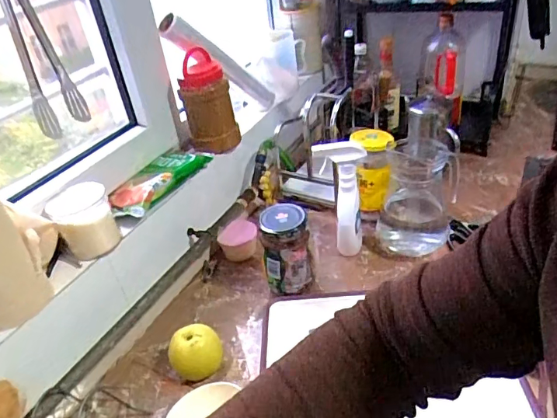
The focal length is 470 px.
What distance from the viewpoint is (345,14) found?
1.199 metres

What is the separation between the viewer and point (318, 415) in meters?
0.297

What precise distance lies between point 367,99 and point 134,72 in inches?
22.92

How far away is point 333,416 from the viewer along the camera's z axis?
0.298 meters

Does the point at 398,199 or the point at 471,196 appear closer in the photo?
the point at 398,199

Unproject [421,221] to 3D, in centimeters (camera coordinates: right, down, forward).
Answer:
(26.7, 2.4, 87.7)

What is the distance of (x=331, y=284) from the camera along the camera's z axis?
2.794 ft

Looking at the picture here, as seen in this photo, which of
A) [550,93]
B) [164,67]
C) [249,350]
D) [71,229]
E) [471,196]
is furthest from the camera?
[550,93]

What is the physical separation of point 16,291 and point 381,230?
63.9cm

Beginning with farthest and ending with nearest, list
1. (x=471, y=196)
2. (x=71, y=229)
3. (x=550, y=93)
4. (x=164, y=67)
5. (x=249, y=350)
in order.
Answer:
(x=550, y=93) > (x=471, y=196) > (x=164, y=67) > (x=249, y=350) > (x=71, y=229)

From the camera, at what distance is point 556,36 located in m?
1.230

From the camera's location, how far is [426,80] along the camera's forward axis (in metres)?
1.114

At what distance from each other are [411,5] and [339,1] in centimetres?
16.8

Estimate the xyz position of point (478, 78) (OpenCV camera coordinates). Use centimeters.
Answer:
(51.2, -33.5, 120.1)

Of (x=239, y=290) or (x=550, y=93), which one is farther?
(x=550, y=93)

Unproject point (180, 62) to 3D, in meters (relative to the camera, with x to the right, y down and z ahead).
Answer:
(-0.183, -0.274, 0.879)

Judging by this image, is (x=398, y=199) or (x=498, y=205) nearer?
(x=398, y=199)

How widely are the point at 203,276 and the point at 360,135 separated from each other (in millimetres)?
402

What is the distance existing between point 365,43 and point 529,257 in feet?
2.993

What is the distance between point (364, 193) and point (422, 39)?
1.341 feet

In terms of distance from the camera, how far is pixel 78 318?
0.747 meters

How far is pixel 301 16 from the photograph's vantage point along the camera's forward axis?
99.9 cm

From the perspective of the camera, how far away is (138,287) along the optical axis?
777 millimetres
